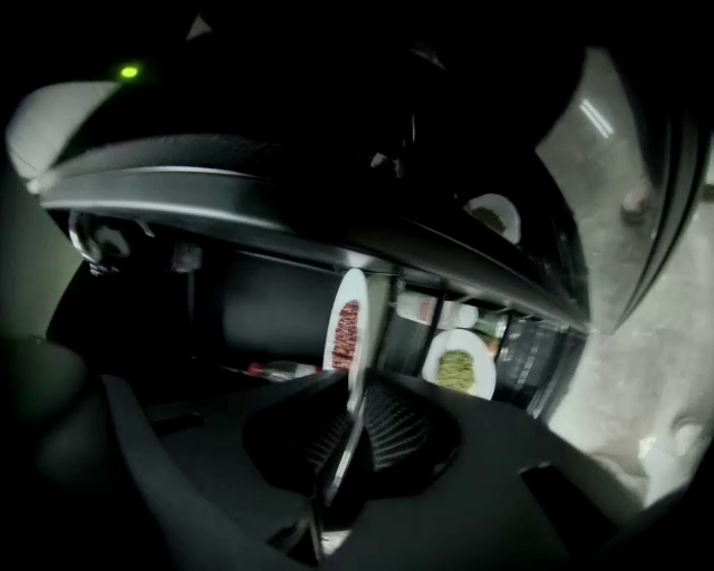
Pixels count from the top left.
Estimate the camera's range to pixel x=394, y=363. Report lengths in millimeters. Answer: about 396mm
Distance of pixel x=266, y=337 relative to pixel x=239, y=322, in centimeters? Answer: about 6.7cm
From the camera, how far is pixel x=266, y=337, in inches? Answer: about 13.1in
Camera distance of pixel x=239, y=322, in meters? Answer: about 0.317m
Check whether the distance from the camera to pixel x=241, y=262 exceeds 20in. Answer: no
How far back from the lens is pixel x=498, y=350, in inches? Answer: about 7.6in
